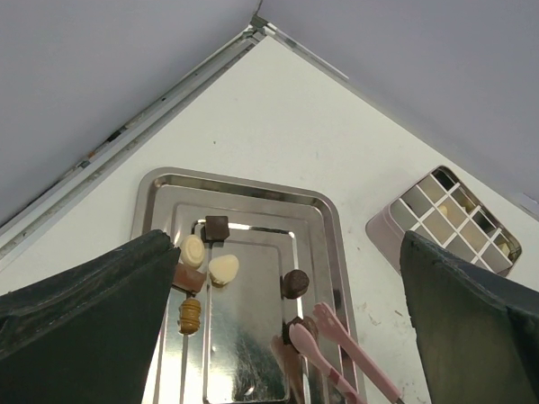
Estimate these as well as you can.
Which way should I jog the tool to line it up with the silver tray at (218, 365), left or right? left
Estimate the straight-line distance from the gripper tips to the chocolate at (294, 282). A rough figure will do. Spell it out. three hundred fifteen millimetres
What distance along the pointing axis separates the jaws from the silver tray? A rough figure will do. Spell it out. twenty-nine millimetres
